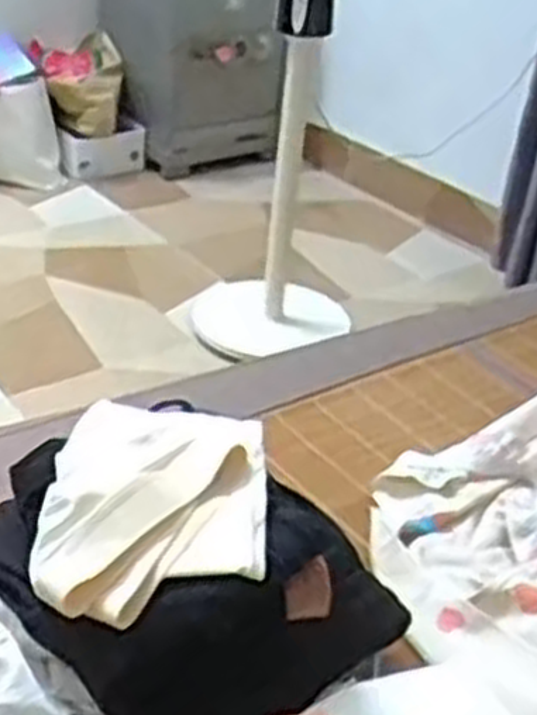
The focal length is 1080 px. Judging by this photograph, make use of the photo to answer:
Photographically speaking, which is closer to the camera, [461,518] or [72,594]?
[72,594]

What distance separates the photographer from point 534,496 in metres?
0.960

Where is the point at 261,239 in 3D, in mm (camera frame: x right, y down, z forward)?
(-16, -240, 2210)

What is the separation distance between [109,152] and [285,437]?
176.4 cm

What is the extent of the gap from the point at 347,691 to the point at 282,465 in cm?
28.8

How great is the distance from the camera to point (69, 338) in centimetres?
205.4

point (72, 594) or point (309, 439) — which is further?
point (309, 439)

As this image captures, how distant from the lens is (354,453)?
40.77 inches

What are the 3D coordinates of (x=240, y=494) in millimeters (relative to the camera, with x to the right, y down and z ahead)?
(-19, 93, 732)

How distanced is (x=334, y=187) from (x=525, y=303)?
1.353m

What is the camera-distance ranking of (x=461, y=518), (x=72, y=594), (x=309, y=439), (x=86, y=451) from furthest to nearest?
(x=309, y=439), (x=461, y=518), (x=86, y=451), (x=72, y=594)

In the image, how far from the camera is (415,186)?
2645 millimetres

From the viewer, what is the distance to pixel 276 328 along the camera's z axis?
2.035 m

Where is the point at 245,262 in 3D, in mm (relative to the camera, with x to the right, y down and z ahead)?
(-48, -198, 2256)

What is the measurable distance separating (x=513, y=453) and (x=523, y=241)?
130.9cm

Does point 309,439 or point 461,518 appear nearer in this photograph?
point 461,518

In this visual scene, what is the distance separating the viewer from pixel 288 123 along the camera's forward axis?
1.971m

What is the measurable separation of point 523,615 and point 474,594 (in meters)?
0.038

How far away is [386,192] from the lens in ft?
8.743

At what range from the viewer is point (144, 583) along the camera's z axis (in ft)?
2.205

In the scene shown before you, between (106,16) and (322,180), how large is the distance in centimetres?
69.0

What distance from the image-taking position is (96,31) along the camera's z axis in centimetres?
267.3

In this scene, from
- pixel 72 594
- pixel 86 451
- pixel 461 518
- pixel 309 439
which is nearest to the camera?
pixel 72 594
